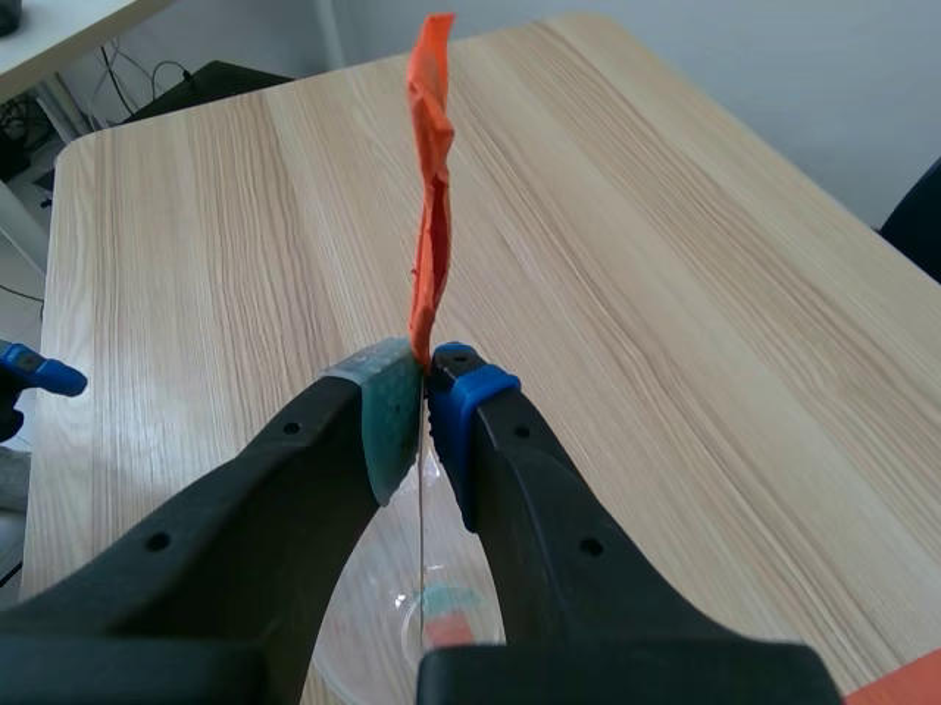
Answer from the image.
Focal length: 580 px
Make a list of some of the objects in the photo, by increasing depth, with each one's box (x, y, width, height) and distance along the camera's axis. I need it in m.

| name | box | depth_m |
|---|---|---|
| orange paper | [407, 13, 47, 356] | 0.097 |
| clear plastic cup | [313, 454, 191, 251] | 0.285 |

